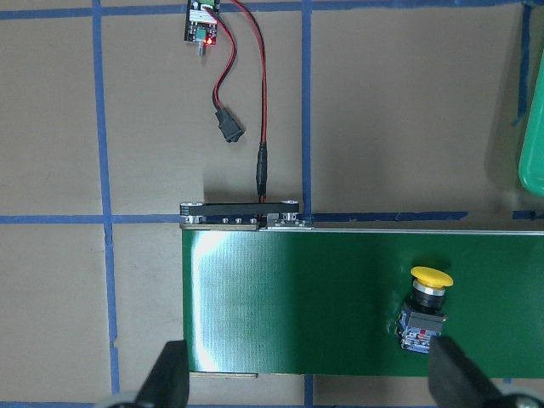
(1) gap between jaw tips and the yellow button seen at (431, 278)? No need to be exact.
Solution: 25 centimeters
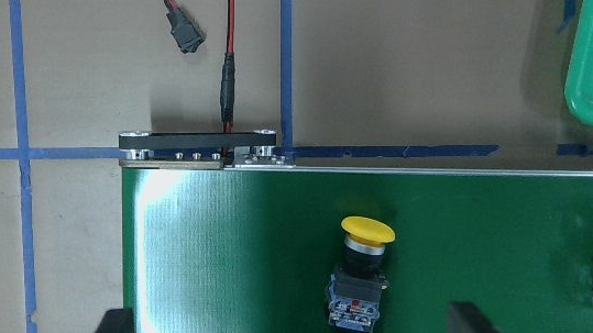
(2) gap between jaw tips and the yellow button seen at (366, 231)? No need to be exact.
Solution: 23 centimeters
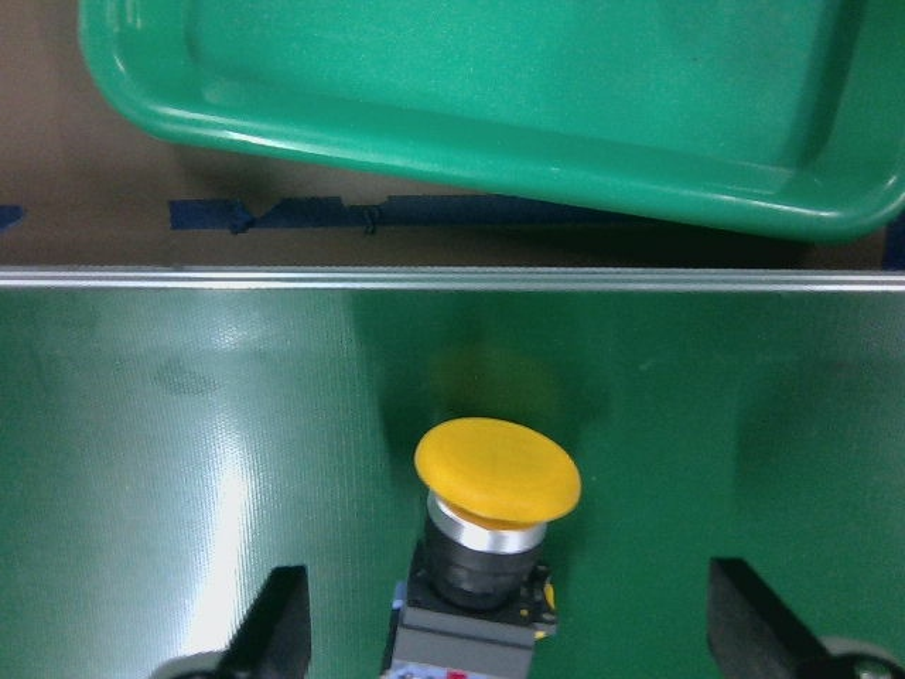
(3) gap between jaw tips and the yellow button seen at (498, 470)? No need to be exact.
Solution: 3 centimeters
